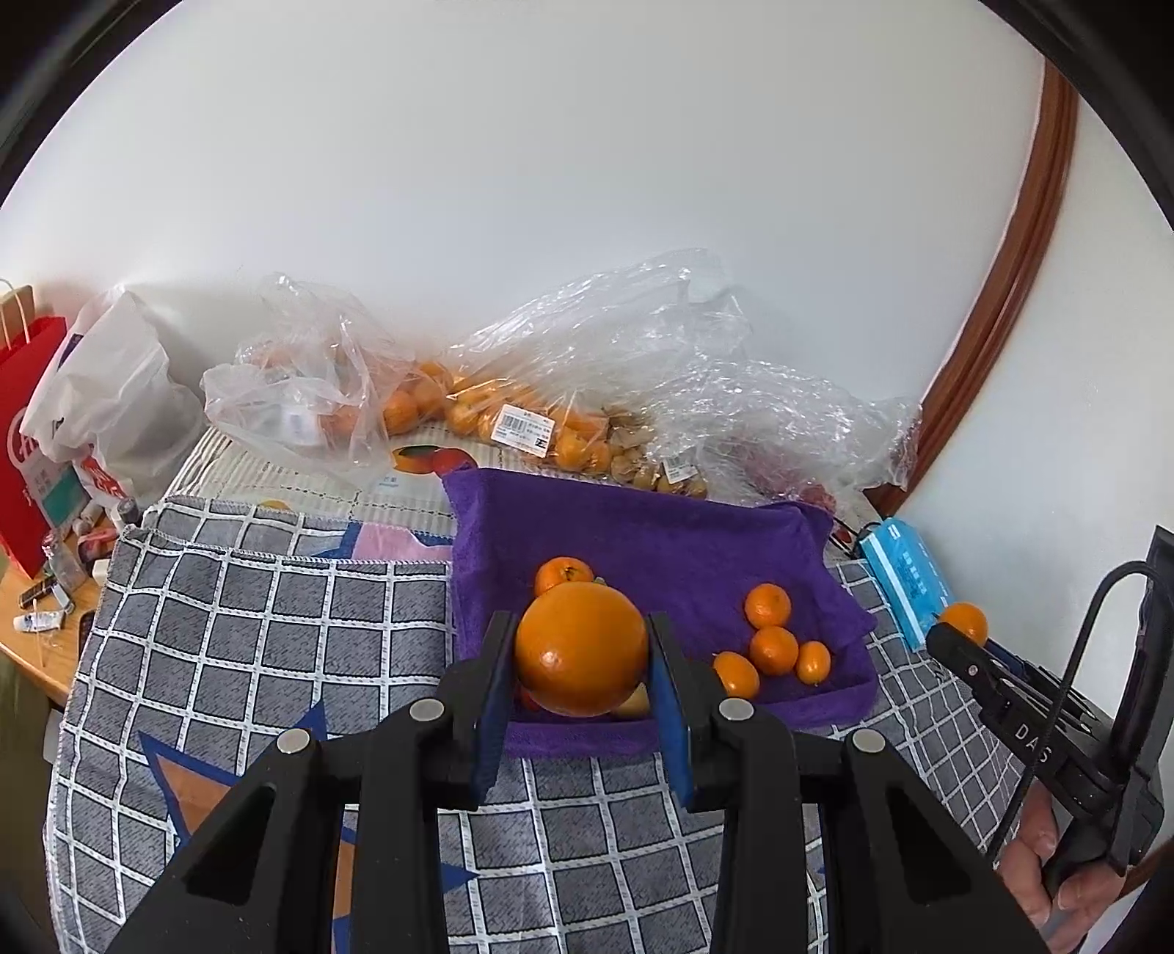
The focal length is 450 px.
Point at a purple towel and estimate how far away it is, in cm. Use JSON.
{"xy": [687, 558], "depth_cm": 39.2}
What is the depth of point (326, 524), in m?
0.299
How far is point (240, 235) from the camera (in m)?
0.305
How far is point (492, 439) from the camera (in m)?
0.421
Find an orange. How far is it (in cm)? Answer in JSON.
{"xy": [580, 647], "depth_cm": 9.5}
